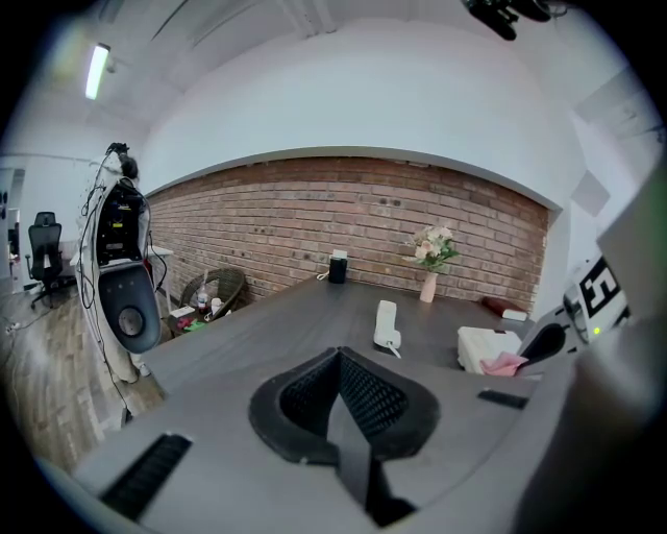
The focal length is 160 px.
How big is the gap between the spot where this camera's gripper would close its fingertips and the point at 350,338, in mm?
232

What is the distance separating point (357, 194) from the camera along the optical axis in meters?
0.793

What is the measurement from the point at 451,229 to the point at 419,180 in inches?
12.09

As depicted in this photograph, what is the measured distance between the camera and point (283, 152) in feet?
2.448

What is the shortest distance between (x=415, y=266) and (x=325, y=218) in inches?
21.65

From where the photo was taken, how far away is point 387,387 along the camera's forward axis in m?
0.064

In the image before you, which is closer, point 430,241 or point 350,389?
point 350,389

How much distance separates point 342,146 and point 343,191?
23.3 cm

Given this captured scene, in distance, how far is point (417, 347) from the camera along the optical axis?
0.300 meters

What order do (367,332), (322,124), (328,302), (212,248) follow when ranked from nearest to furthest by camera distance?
(367,332) < (328,302) < (322,124) < (212,248)

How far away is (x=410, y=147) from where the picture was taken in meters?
0.572

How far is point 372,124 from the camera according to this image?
0.592m

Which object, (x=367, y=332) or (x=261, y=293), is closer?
(x=367, y=332)

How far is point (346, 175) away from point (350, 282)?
58.6 cm

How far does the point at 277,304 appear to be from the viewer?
0.434 m

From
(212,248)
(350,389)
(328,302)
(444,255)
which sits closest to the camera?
(350,389)

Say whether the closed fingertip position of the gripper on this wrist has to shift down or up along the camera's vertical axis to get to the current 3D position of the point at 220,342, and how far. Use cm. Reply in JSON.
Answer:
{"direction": "down", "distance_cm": 8.1}

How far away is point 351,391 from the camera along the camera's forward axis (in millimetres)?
86

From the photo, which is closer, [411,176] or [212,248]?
[411,176]

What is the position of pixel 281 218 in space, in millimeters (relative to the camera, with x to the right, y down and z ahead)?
(-341, -308, 916)

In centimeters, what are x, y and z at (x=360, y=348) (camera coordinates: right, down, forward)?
(4.5, 15.8, 28.6)

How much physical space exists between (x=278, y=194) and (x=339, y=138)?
0.492 metres

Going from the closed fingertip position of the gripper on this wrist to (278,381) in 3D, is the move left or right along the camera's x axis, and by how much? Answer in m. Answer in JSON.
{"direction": "left", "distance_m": 0.037}

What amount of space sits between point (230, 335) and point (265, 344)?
0.074 metres

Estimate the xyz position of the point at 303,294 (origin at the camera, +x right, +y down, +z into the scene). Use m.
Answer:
(-0.117, 0.094, 0.543)

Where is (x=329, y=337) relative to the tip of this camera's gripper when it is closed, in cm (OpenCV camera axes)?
(-2.3, 9.3, 20.4)

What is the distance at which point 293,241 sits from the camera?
36.00 inches
